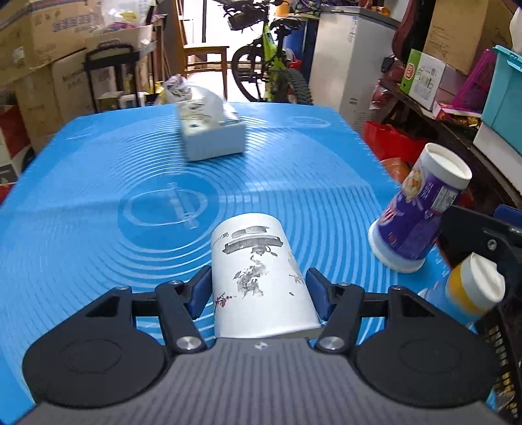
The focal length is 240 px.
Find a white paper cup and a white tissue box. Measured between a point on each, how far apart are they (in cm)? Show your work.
White paper cup: pixel (258, 278), depth ≈ 11.5 cm
White tissue box: pixel (209, 131), depth ≈ 31.0 cm
Gap in the image plane ≈ 15.7 cm
Depth gap = 31.0 − 11.5 = 19.5 cm
Distance = √(gap in the image plane² + depth gap²) = √(15.7² + 19.5²) = 25.0 cm
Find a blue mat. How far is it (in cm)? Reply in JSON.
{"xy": [98, 209], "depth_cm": 25.5}
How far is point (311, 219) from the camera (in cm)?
27.4
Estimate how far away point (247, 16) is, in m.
1.024
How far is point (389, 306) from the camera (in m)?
0.077
